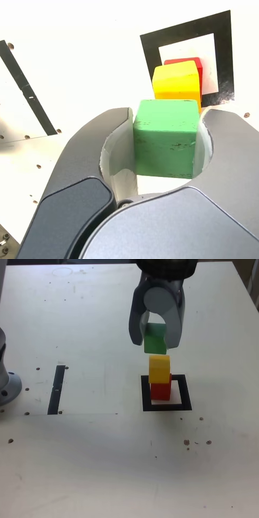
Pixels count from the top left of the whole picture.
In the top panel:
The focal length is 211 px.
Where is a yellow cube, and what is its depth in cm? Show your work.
Pixel: (177, 79)
Edge pixels: (152, 88), (199, 84)
Size in the image = sqrt((199 - 152)**2 + (88 - 84)**2) = 47 px
True size ~ 4.0 cm
Distance = focal length * true size / size in the image = 211 * 4.0 / 47 = 18.0 cm
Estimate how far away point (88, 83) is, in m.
0.285
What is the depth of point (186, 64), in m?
0.196
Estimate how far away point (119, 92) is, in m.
0.285
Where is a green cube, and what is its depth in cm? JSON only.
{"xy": [167, 137], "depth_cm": 10.9}
